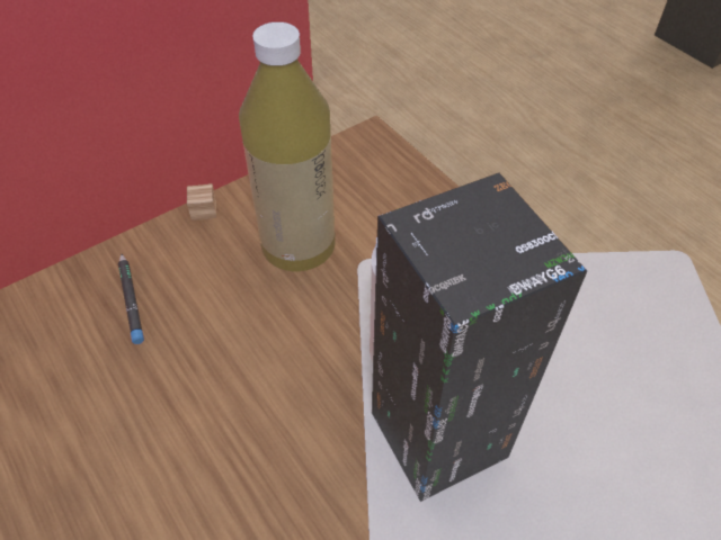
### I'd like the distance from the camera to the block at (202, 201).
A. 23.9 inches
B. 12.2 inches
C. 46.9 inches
A

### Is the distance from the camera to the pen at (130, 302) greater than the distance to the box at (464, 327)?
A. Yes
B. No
A

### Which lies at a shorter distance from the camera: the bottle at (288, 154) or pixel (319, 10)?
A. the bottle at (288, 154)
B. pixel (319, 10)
A

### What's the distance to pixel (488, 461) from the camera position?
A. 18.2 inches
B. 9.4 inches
A

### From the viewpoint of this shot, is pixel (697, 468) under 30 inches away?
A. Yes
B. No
A

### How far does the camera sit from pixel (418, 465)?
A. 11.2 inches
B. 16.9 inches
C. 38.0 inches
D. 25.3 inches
B

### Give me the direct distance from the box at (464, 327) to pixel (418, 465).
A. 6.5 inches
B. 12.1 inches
A

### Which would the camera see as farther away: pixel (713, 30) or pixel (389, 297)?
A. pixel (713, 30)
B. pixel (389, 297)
A

